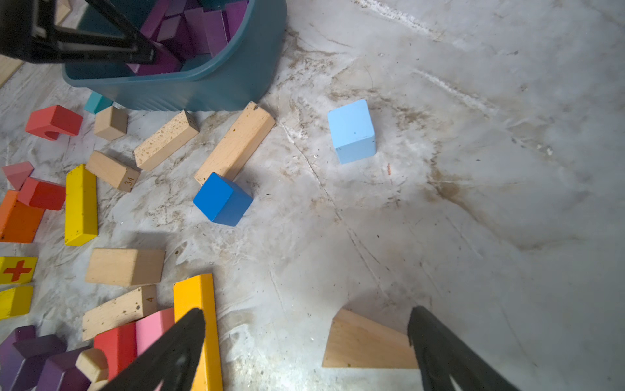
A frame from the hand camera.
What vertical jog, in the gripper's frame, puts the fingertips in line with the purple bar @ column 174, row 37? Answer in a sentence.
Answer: The gripper's vertical error to the purple bar @ column 174, row 37, expressed in its own frame, is 12.5 centimetres up.
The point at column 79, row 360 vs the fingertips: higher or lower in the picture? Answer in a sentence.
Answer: The point at column 79, row 360 is lower in the picture.
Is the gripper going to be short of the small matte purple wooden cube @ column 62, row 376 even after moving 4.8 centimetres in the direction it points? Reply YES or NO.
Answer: NO
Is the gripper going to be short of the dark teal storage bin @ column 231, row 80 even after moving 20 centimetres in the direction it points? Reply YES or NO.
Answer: NO
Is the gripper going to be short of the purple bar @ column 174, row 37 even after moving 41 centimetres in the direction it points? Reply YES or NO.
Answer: NO
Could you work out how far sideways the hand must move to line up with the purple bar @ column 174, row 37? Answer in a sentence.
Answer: The horizontal offset in the image from the tool tip to the purple bar @ column 174, row 37 is 15.3 centimetres left.
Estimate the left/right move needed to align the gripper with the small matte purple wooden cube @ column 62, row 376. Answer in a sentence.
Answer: The lateral move that lines the hand up with the small matte purple wooden cube @ column 62, row 376 is 20.6 centimetres left.
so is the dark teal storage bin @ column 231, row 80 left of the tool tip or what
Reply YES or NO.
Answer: YES
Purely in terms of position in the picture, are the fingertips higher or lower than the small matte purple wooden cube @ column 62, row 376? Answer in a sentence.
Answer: The fingertips are higher in the picture.
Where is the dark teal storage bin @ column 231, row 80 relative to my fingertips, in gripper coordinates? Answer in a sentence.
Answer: The fingertips will meet the dark teal storage bin @ column 231, row 80 after a gripper-frame move of 6.7 centimetres left, 8.5 centimetres up and 14.2 centimetres forward.
